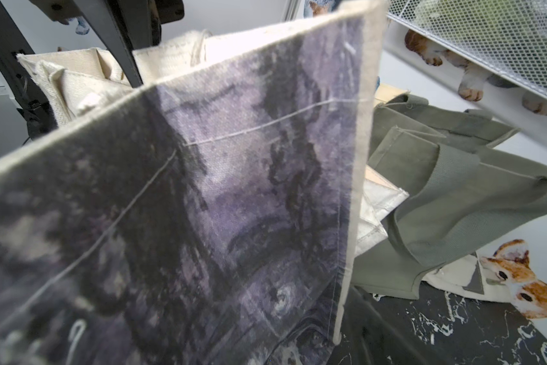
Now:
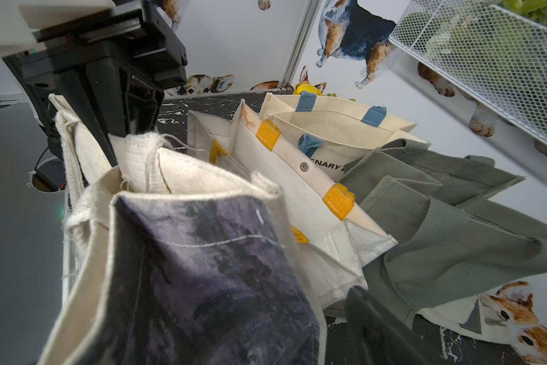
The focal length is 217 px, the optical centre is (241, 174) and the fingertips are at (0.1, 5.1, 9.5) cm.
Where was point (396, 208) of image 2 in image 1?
[404, 162]
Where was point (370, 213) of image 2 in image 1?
[378, 170]
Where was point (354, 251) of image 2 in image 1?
[368, 204]
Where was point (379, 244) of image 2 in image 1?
[389, 200]
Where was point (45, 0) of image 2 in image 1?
out of view
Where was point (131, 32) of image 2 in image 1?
out of view
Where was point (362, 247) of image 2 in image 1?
[372, 204]
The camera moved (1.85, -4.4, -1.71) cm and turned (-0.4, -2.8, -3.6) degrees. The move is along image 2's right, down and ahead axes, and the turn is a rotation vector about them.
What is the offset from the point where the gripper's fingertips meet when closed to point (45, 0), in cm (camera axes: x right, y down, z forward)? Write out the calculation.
In image 1: out of view, so can't triangulate
Depth by eye ≈ 9.6 cm
Right of the camera ≈ -8.7 cm
Down from the camera ≈ -7.2 cm
Offset = (right, down, depth) − fingertips = (-8.7, -7.2, 9.6) − (0.1, 5.1, 9.5) = (-8.8, -12.3, 0.1) cm
Between the fingers? no
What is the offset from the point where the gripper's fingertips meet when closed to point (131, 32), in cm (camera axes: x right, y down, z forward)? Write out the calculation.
In image 1: out of view, so can't triangulate
Depth by eye ≈ 13.5 cm
Right of the camera ≈ -6.9 cm
Down from the camera ≈ -8.2 cm
Offset = (right, down, depth) − fingertips = (-6.9, -8.2, 13.5) − (0.1, 5.1, 9.5) = (-7.0, -13.3, 4.0) cm
Between the fingers? no
